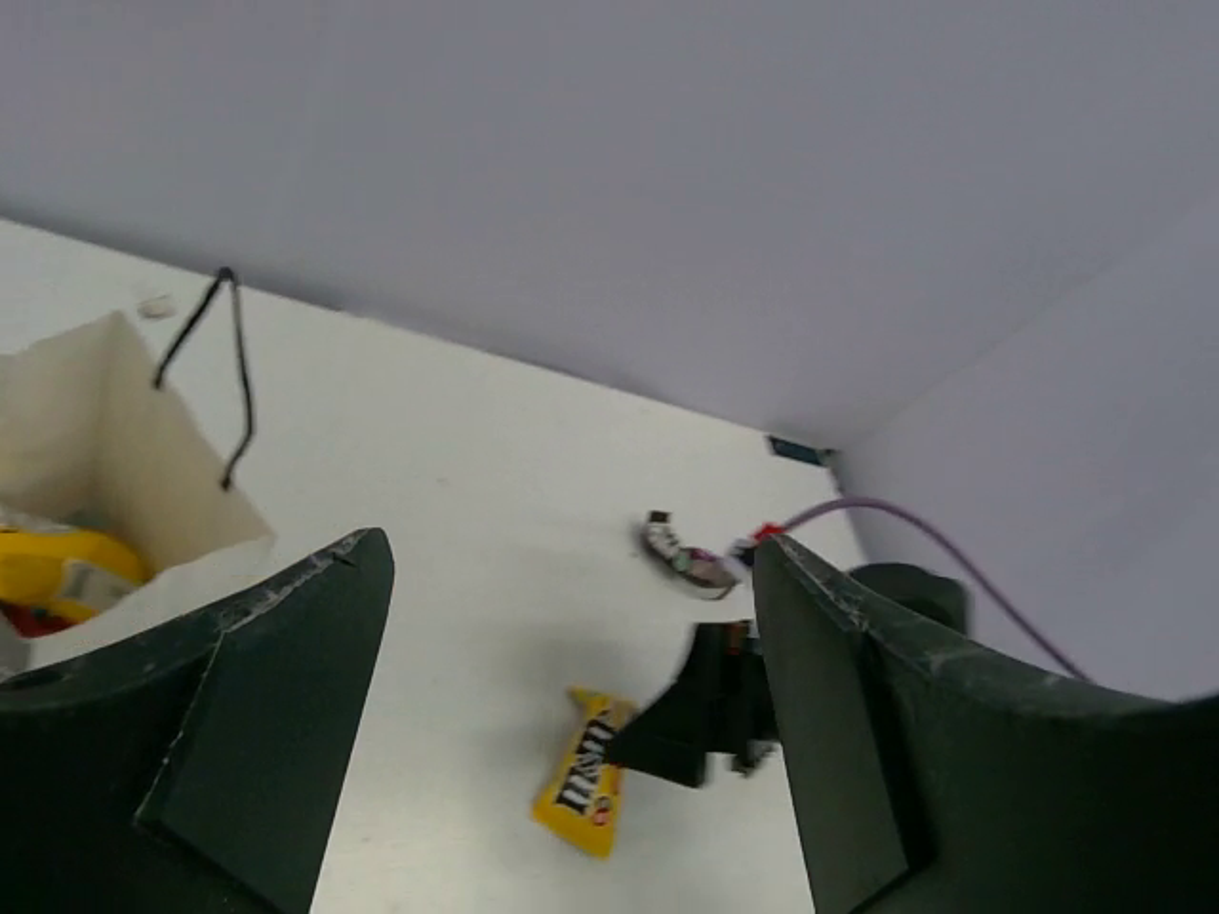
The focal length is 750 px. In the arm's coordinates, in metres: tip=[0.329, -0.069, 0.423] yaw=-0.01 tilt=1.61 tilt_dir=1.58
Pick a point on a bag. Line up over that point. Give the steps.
Bag: at (103, 446)
Where the gripper would land: (172, 909)
Gap right in the picture ≈ -0.123 m
Gap up in the picture ≈ 0.181 m
Picture right, in the arm's axes = (cos(yaw), sin(yaw)) = (cos(-0.01), sin(-0.01)) = (1.000, -0.010)
Picture up, in the arm's axes = (-sin(yaw), cos(yaw)) = (0.010, 1.000)
Move = gap right · picture right + gap up · picture up = -0.123 · (1.000, -0.010) + 0.181 · (0.010, 1.000) = (-0.121, 0.182) m
Target = tip + move = (0.329, -0.069) + (-0.121, 0.182) = (0.208, 0.113) m
Distance to move = √((-0.121)² + 0.182²) = 0.219 m
Already lined up (within 0.02 m)? 0.219 ≥ 0.02, so no
